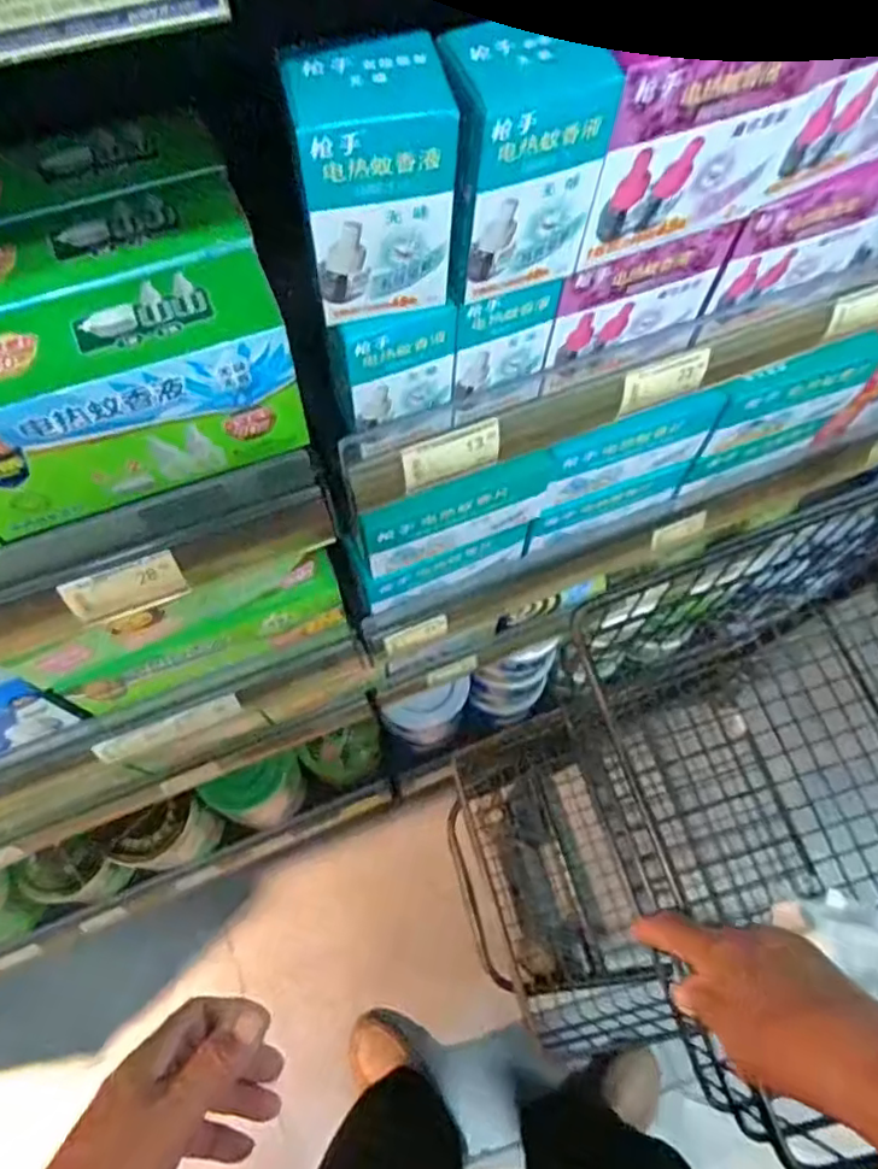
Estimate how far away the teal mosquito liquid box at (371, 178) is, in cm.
30.6
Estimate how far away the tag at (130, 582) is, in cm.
42.6
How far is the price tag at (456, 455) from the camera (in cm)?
45.3
